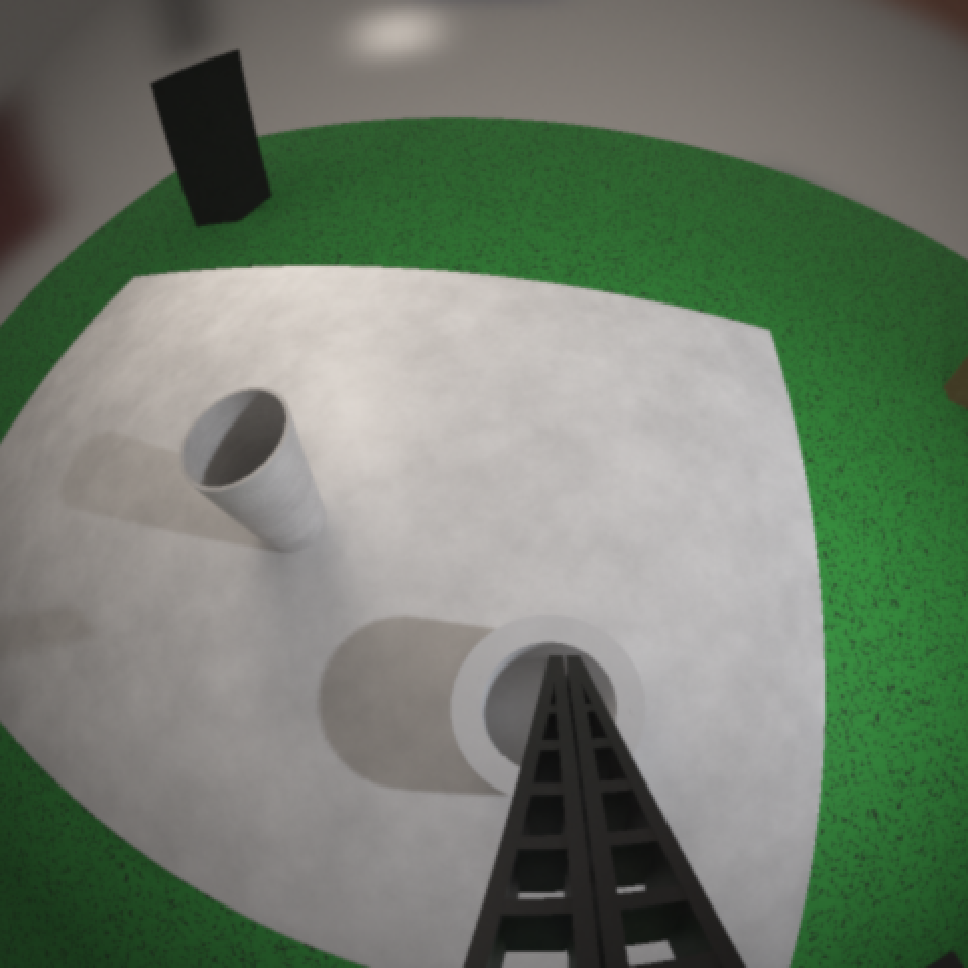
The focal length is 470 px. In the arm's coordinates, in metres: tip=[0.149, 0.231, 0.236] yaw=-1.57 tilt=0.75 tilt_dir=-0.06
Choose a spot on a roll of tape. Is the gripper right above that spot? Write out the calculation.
Roll of tape: pixel (545, 642)
Going straight down, the gripper lands at: (534, 714)
Error right in the image ≈ 0.004 m
Error up in the image ≈ 0.038 m
Image right, in the arm's axes = (cos(yaw), sin(yaw)) = (cos(-1.57), sin(-1.57)) = (0.001, -1.000)
Image up, in the arm's axes = (-sin(yaw), cos(yaw)) = (1.000, 0.001)
Move = error right × image right + error up × image up = 0.004 × (0.001, -1.000) + 0.038 × (1.000, 0.001) = (0.038, -0.004) m
Goal = tip + move = (0.149, 0.231) + (0.038, -0.004) = (0.187, 0.227) m
Length of the move = √(0.038² + (-0.004)²) = 0.038 m
Lined up (within 0.02 m)? 0.038 ≥ 0.02, so no
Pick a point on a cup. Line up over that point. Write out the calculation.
Cup: pixel (238, 450)
Going straight down, the gripper lands at: (534, 714)
Error right in the image ≈ -0.218 m
Error up in the image ≈ 0.160 m
Image right, in the arm's axes = (cos(yaw), sin(yaw)) = (cos(-1.57), sin(-1.57)) = (0.001, -1.000)
Image up, in the arm's axes = (-sin(yaw), cos(yaw)) = (1.000, 0.001)
Move = error right × image right + error up × image up = -0.218 × (0.001, -1.000) + 0.160 × (1.000, 0.001) = (0.160, 0.218) m
Goal = tip + move = (0.149, 0.231) + (0.160, 0.218) = (0.309, 0.449) m
Length of the move = √(0.160² + 0.218²) = 0.270 m
Lined up already (within 0.02 m)? 0.270 ≥ 0.02, so no
